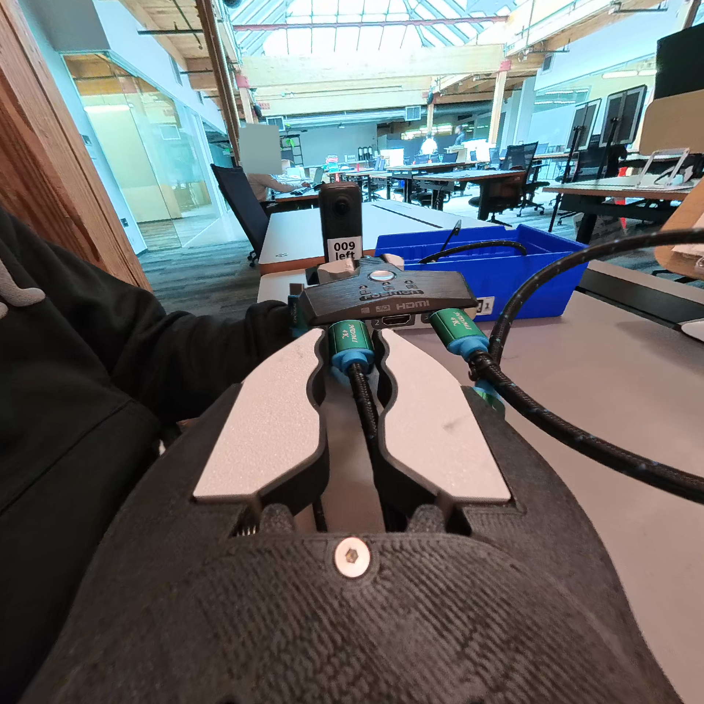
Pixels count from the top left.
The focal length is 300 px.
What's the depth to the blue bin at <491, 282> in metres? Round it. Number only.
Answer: 0.4
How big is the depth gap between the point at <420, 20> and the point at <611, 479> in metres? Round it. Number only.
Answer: 4.7
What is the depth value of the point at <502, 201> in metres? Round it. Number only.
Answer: 3.4
